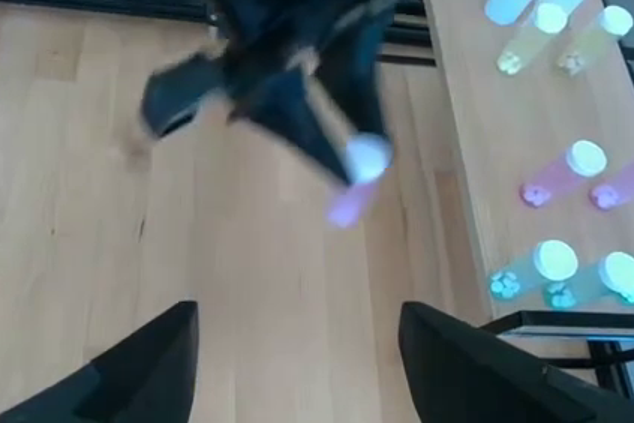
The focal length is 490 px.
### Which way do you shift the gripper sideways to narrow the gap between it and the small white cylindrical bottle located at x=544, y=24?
right

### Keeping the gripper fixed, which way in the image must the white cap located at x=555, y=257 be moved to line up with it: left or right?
left

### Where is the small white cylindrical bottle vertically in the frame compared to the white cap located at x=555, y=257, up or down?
up

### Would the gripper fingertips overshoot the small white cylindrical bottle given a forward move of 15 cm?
No

